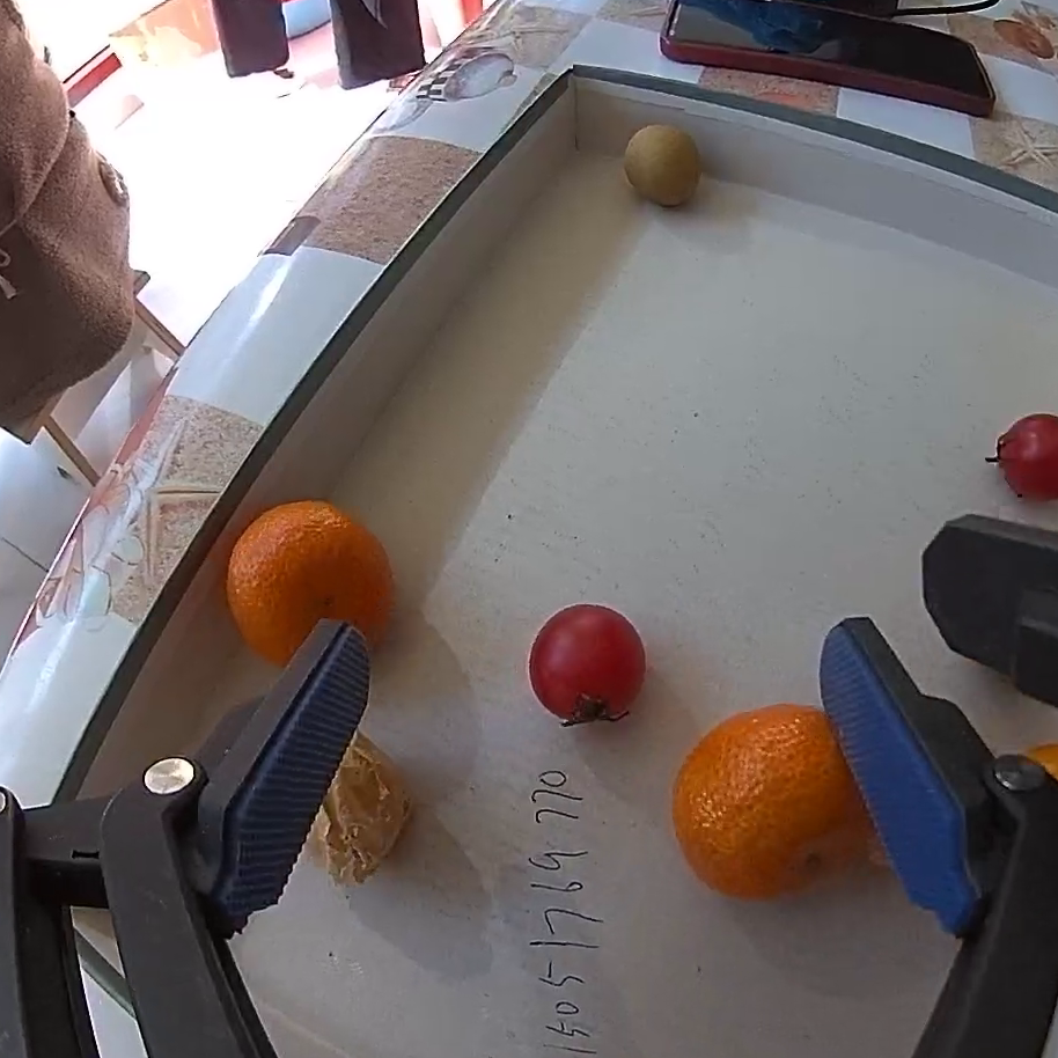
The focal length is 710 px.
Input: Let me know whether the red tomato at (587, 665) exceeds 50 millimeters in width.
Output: Nope
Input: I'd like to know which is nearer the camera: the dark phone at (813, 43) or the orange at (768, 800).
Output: The orange
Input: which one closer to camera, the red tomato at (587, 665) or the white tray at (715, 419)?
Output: The red tomato
